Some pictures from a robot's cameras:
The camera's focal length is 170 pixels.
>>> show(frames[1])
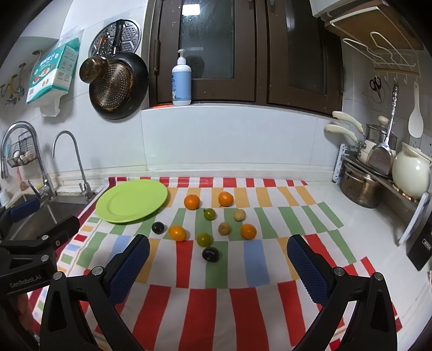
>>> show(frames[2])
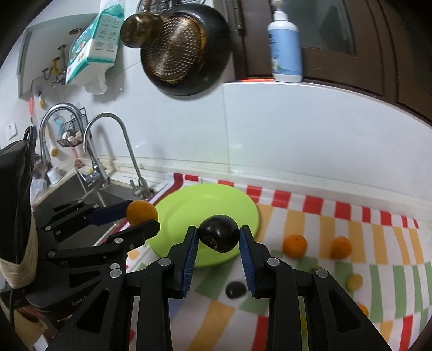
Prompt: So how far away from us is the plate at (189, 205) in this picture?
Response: 0.363 meters

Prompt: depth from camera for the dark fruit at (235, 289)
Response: 0.187 meters

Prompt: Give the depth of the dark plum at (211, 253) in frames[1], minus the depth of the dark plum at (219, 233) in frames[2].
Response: 0.157 meters

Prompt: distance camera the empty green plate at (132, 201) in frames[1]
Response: 0.431 meters

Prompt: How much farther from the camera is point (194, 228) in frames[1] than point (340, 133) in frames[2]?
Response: 0.113 meters

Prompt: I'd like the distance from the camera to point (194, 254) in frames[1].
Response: 0.291 meters

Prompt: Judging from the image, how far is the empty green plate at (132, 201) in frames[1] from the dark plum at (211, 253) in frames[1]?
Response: 0.293 meters

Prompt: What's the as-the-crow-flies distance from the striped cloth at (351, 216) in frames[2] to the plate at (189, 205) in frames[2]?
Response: 0.366 meters

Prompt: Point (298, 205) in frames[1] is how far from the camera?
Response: 0.432 meters

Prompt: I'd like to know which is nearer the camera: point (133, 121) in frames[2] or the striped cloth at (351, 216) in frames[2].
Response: The striped cloth at (351, 216) in frames[2]

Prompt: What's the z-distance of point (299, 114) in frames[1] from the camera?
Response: 0.469 meters

